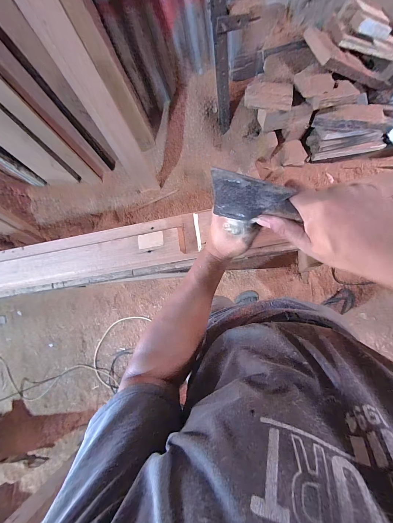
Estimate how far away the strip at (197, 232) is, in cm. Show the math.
Endpoints: (195, 213), (199, 251)
True size: about 8.9 cm
Apparent size = sqrt((199 - 195)^2 + (251 - 213)^2) = 38 px
Focal length: about 230 px
Depth = focal length * true size / apparent size = 230 * 8.9 / 38 = 53.9 cm
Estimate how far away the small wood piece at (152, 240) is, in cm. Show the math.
Endpoints: (137, 243), (163, 239)
True size: about 6.2 cm
Apparent size = sqrt((163 - 137)^2 + (243 - 239)^2) = 26 px
Depth = focal length * true size / apparent size = 230 * 6.2 / 26 = 54.8 cm
